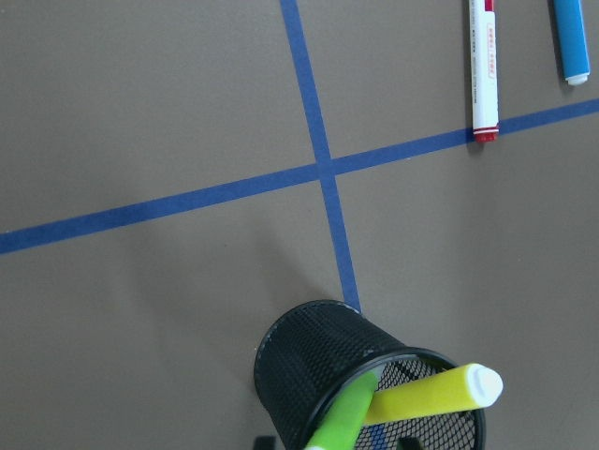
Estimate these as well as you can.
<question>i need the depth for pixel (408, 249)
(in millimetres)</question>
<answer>Around 285 mm</answer>
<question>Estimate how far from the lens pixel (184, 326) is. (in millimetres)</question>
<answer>Around 245 mm</answer>
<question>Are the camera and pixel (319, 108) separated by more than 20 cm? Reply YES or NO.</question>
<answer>YES</answer>
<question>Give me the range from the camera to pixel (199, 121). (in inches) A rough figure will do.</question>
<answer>Around 9 in</answer>
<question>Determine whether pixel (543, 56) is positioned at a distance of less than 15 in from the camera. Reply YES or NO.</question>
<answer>YES</answer>
